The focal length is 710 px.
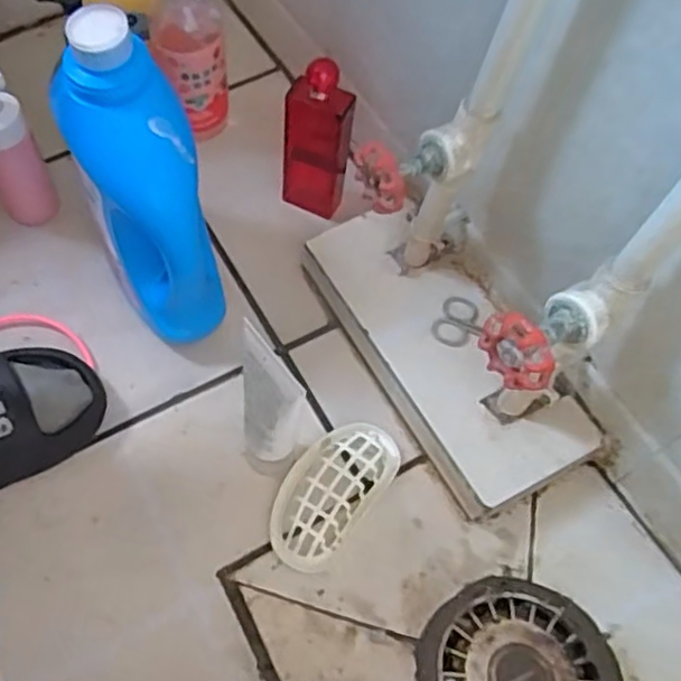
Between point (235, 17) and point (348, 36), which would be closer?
point (348, 36)

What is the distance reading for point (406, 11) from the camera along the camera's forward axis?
55.2cm

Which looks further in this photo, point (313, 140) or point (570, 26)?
point (313, 140)

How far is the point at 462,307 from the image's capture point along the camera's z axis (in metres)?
0.61

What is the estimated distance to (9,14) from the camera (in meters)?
0.74

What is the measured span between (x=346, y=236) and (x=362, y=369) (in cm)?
11.5

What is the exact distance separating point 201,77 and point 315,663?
496 millimetres

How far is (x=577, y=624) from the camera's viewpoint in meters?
0.55

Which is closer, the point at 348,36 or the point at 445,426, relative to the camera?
the point at 445,426

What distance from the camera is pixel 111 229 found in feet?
1.70

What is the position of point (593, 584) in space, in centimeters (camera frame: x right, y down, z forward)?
(17.7, 17.6, 55.6)

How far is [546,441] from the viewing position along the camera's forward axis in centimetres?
56.4

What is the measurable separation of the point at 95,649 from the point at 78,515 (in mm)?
97

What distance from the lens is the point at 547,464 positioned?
1.822 ft

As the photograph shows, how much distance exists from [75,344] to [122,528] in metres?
0.17

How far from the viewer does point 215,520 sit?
54.9cm

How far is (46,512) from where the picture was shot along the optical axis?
533 millimetres

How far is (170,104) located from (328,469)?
11.28 inches

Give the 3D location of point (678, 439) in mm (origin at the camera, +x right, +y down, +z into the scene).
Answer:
(215, 64, 507)

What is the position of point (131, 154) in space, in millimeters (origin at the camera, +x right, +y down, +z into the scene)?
(-141, -124, 457)

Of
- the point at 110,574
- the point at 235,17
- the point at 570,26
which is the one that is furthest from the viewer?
the point at 235,17

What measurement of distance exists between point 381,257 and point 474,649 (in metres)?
0.31

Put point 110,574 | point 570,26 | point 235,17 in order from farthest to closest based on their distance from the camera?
point 235,17
point 110,574
point 570,26
